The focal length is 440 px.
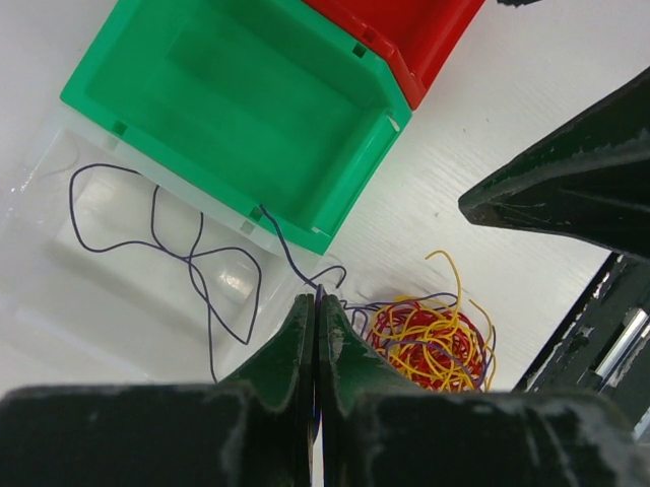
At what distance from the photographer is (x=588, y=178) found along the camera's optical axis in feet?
0.290

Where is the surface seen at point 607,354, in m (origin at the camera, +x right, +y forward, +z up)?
(0.253, 0.390, -0.100)

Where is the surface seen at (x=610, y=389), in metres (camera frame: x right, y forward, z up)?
(0.258, 0.393, -0.132)

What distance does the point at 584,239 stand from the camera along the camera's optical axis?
11.1 cm

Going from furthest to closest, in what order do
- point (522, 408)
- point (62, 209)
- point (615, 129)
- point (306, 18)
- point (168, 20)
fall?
point (62, 209) > point (168, 20) > point (306, 18) > point (615, 129) > point (522, 408)

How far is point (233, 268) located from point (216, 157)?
0.084 metres

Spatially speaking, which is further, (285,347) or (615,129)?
(285,347)

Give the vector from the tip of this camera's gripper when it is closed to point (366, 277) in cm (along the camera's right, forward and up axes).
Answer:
(3.5, 20.4, -0.8)

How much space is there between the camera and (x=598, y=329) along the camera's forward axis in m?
0.386

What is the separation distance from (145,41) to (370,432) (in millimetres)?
299

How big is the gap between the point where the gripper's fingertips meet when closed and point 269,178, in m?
0.197

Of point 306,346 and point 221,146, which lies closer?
point 306,346

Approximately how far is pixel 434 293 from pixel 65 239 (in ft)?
0.940

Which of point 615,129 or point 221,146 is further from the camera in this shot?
point 221,146

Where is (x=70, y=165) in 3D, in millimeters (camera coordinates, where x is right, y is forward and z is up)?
(-163, 279, 50)

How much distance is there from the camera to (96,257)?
0.322 m

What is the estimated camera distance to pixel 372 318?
357 millimetres

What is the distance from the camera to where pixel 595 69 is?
35.4 centimetres

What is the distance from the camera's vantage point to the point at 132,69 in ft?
0.912

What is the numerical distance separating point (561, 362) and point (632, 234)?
0.332 meters

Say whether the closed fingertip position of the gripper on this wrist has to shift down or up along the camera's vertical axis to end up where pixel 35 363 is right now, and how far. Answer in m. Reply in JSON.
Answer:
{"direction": "down", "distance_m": 0.072}

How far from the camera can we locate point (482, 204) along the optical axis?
0.116 metres

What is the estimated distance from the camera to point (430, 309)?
0.343 metres

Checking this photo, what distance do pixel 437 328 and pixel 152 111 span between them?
0.256 m

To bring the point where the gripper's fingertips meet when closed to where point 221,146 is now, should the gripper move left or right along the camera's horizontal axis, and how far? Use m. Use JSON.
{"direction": "left", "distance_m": 0.074}

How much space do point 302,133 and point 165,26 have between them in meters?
0.115

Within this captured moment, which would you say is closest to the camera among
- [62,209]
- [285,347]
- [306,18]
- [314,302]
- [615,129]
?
[615,129]
